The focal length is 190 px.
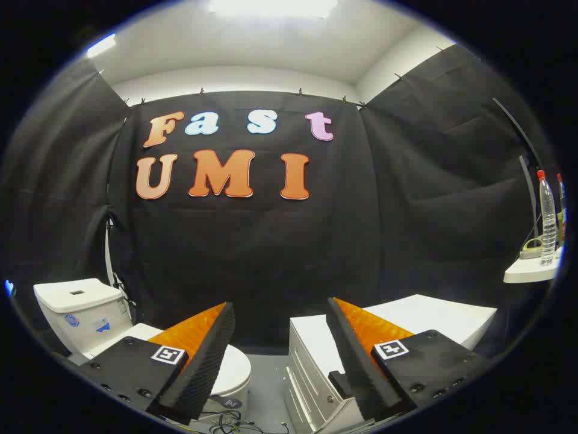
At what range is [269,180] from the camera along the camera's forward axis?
1093 mm

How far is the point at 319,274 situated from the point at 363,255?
0.311m

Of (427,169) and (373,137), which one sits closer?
(427,169)

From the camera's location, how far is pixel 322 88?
131.7 centimetres

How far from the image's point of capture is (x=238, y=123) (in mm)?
1109

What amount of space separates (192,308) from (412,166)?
5.478 feet

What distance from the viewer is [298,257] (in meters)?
1.068

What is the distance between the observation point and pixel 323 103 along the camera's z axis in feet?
4.050

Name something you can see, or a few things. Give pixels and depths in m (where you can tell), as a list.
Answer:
- small white shelf [530,271]
- white drawer cabinet [425,320]: 0.439 m
- clear bottle [548,220]

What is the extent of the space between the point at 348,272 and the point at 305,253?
0.309 metres

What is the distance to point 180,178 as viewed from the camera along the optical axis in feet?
3.359

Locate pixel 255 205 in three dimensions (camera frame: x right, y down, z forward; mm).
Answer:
(-185, -71, 1067)

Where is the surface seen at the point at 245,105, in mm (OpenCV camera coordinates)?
(-293, -912, 1132)

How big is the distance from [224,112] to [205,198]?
713mm

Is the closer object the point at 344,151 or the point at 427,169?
the point at 427,169

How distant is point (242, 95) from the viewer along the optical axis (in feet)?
3.738

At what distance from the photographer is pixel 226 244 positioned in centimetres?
102.4
